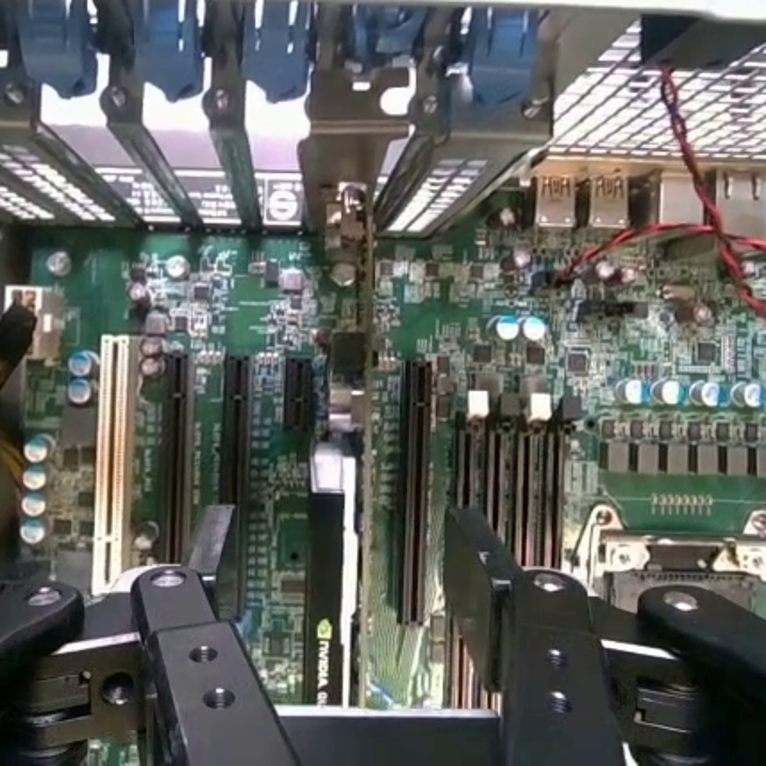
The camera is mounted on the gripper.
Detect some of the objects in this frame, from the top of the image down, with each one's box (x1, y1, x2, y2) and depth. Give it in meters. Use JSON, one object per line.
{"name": "blue plastic clip", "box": [243, 0, 312, 104], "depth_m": 0.126}
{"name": "blue plastic clip", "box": [350, 5, 429, 70], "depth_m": 0.127}
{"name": "blue plastic clip", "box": [462, 7, 539, 105], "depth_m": 0.122}
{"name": "white PCI slot", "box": [91, 336, 139, 595], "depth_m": 0.233}
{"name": "black RAM slot", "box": [159, 354, 195, 562], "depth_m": 0.240}
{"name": "black RAM slot", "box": [218, 355, 252, 618], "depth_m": 0.238}
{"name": "black RAM slot", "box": [284, 357, 314, 432], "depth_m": 0.237}
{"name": "black RAM slot", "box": [398, 361, 434, 623], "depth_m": 0.238}

